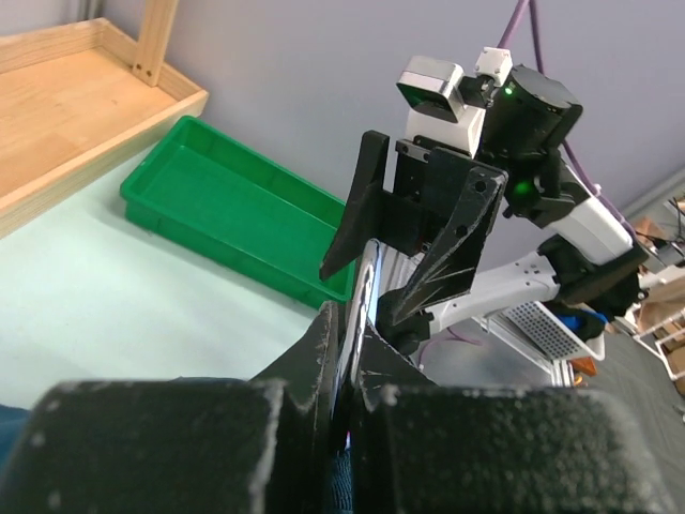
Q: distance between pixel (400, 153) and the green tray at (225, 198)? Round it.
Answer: 49 cm
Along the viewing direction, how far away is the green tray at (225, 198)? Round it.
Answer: 76 cm
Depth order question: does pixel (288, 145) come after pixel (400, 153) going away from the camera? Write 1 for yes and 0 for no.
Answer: 1
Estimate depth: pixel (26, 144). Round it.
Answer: 60 cm
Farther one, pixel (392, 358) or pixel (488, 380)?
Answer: Pixel (488, 380)
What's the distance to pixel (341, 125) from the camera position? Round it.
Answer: 82 cm
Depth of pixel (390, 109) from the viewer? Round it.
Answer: 78 cm
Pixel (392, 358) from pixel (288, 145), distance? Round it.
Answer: 84 cm
